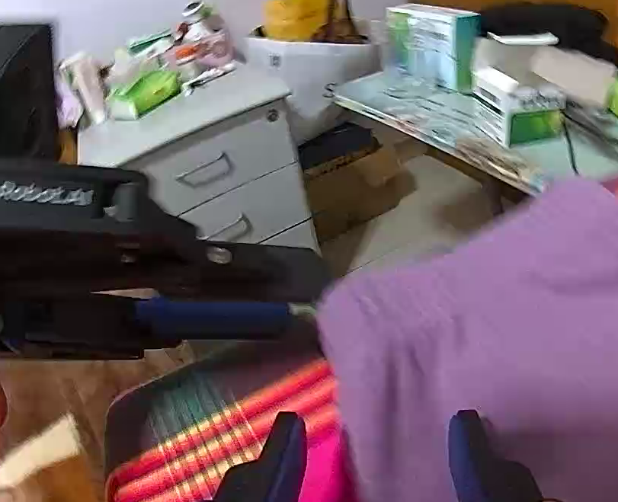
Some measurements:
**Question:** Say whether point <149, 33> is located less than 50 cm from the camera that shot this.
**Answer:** no

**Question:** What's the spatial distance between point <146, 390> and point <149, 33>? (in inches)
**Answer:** Somewhere around 46 in.

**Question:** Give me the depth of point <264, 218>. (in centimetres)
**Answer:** That's 95 cm.

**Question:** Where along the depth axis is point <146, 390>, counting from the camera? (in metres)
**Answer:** Approximately 0.18 m.

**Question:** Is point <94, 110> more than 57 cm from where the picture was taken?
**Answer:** yes

